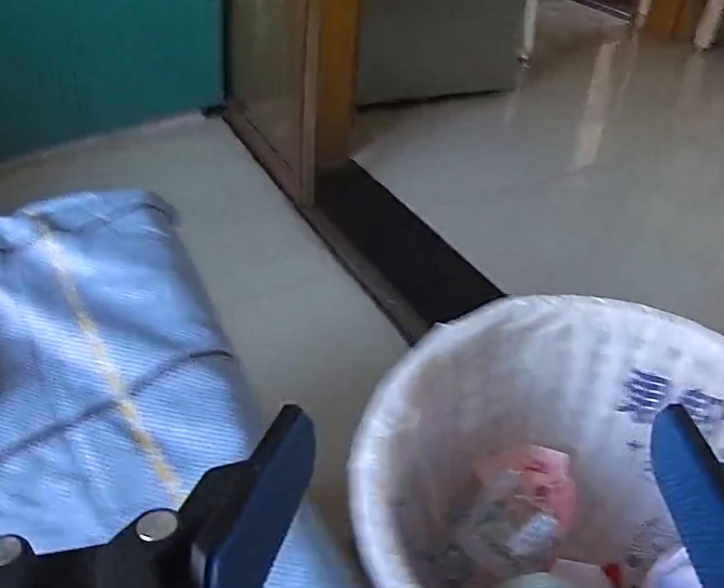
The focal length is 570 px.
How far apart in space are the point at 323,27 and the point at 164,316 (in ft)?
3.323

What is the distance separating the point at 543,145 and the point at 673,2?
106.93 inches

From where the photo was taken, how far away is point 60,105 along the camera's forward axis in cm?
143.1

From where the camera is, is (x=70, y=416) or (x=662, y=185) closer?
(x=70, y=416)

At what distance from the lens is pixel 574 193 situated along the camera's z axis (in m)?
1.470

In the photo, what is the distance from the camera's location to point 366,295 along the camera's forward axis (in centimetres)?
110.9

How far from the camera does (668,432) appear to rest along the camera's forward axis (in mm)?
99

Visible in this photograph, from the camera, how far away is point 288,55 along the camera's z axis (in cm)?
120.0

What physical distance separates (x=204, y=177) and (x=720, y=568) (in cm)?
149.1

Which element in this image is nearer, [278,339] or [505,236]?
[278,339]

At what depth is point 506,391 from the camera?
37.3 centimetres

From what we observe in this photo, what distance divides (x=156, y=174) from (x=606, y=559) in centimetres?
139.7

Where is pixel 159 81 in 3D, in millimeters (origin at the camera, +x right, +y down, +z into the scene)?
(-627, -612, 1554)

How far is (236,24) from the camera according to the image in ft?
4.813

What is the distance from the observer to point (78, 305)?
12.41 inches

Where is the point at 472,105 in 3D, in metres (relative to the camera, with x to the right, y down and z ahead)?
(0.374, -0.665, 1.915)

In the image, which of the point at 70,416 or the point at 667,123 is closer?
the point at 70,416

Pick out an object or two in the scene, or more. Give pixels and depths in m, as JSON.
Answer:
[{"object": "trash bin", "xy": [410, 405], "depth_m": 0.294}]
